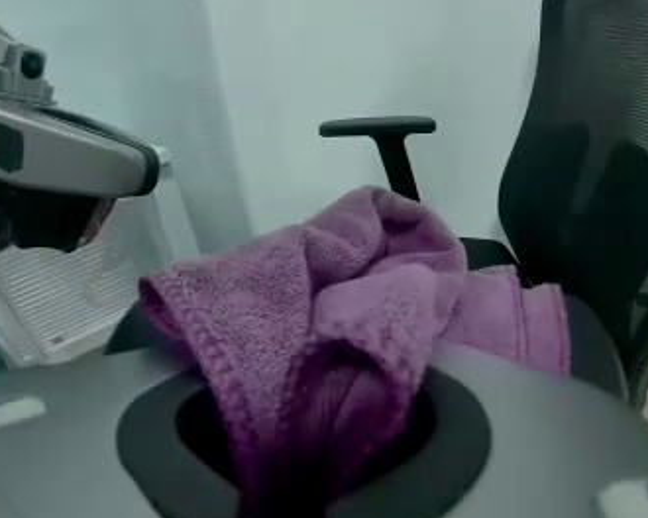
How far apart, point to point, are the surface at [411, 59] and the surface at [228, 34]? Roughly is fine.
89 cm

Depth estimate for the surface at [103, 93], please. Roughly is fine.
90 cm

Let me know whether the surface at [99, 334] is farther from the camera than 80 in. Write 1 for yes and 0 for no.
0

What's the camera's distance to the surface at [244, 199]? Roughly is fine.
151 cm

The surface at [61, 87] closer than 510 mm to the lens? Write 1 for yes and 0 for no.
0

